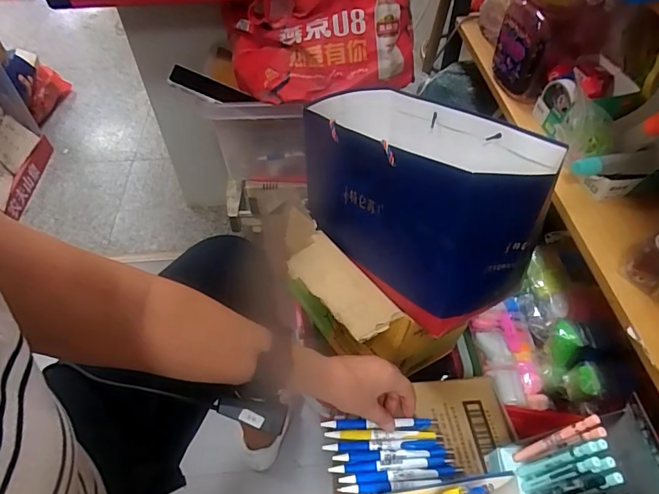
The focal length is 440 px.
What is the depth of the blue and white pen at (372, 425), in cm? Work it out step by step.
Edge pixels: (321, 423), (437, 423)
True size across the line of sight ≈ 14.0 cm
Apparent size = 437 - 321 = 116 px
Depth = focal length · true size / apparent size = 440 · 14.0 / 116 = 53.1 cm
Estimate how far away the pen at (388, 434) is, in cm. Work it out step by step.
Edge pixels: (323, 434), (439, 435)
True size across the line of sight ≈ 14.0 cm
Apparent size = √((439 - 323)² + (435 - 434)²) = 116 px
Depth = focal length · true size / apparent size = 440 · 14.0 / 116 = 53.1 cm
